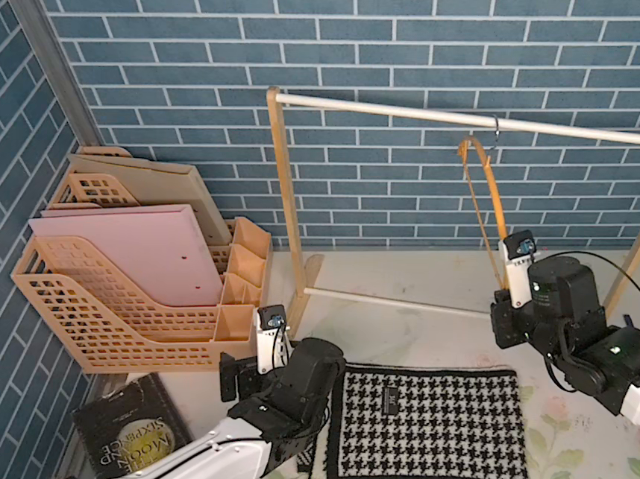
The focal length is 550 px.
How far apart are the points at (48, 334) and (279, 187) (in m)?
0.463
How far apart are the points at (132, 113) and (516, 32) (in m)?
0.695
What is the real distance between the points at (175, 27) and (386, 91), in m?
0.358
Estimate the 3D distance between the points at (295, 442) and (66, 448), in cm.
58.8
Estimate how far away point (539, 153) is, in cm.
107.3
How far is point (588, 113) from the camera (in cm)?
101.0
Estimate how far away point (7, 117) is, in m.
0.827
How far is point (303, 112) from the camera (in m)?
1.002
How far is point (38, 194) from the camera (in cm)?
89.8
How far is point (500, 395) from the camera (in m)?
0.975
